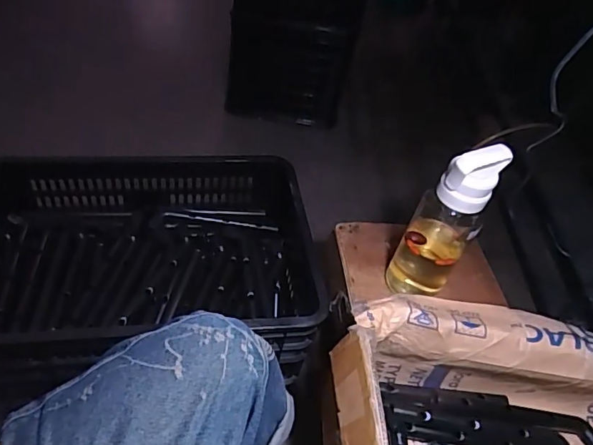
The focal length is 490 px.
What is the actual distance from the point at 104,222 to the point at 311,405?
508 mm

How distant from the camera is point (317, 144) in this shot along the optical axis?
155.1cm

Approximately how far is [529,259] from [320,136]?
2.239ft

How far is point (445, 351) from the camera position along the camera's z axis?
64.5 cm

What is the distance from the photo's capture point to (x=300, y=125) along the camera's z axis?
4.935ft

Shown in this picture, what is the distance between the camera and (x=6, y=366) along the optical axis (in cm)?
64.5

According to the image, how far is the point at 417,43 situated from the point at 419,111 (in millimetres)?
238

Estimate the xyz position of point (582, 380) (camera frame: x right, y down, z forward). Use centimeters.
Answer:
(36.4, 20.1, 65.1)

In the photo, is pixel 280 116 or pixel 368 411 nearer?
pixel 368 411

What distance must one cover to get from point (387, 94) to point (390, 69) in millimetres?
90

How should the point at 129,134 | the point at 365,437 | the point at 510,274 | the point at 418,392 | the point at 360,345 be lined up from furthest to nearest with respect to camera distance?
the point at 129,134
the point at 510,274
the point at 418,392
the point at 360,345
the point at 365,437

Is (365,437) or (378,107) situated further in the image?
(378,107)

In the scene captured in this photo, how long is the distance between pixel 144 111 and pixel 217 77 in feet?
1.316

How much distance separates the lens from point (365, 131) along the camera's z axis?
1529 millimetres

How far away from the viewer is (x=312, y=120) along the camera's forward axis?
1482mm

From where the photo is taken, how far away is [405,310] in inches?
25.19

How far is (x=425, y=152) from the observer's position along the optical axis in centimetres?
152.0

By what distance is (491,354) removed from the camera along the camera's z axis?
2.104 ft

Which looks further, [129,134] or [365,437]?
[129,134]

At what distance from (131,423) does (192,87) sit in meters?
1.252

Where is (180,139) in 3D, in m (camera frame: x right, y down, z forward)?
(-0.412, -0.296, 1.701)

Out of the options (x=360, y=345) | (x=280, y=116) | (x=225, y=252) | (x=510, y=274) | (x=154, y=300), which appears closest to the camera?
(x=360, y=345)

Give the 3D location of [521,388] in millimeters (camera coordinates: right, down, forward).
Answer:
(314, 232, 707)
